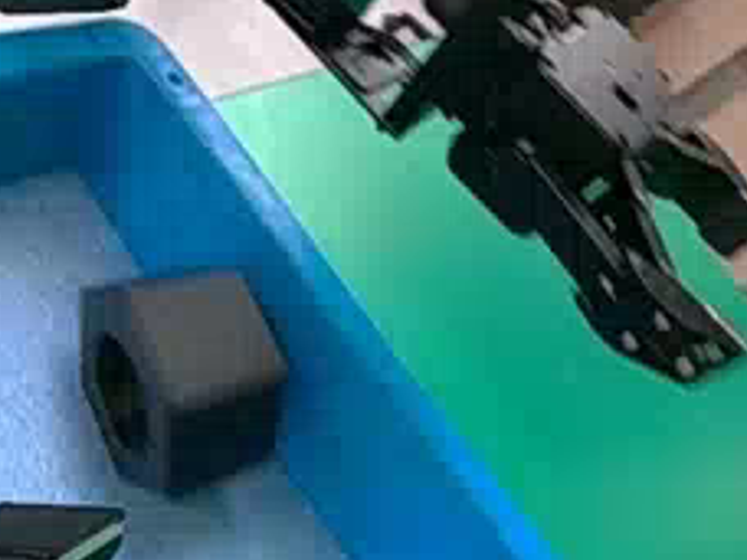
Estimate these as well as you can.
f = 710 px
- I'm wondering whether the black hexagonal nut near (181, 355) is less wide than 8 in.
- Yes
